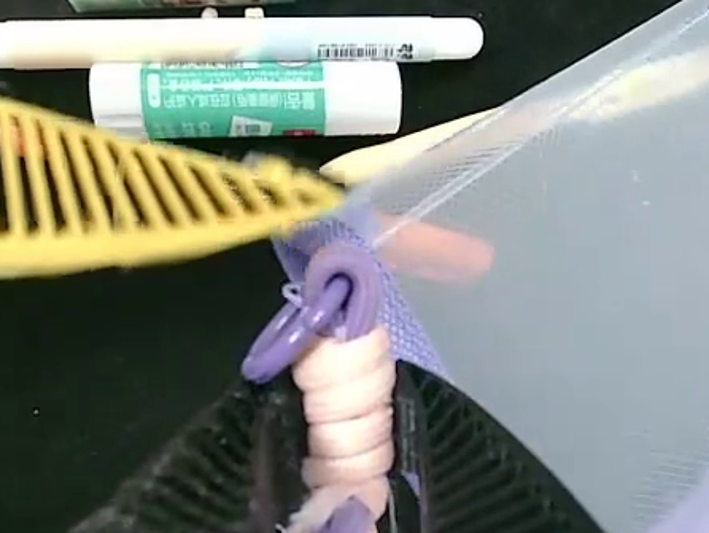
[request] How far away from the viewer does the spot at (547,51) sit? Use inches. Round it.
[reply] Around 9 inches
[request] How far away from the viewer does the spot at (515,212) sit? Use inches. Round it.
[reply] Around 7 inches
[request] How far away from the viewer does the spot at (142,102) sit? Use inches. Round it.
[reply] Around 8 inches
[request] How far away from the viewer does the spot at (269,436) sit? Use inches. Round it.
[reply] Around 3 inches
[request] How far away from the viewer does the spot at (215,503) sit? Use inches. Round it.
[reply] Around 3 inches
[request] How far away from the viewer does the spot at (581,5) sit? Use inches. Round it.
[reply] Around 9 inches
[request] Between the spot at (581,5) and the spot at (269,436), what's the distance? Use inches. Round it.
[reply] Around 8 inches
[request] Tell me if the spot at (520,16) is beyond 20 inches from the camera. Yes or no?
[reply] No
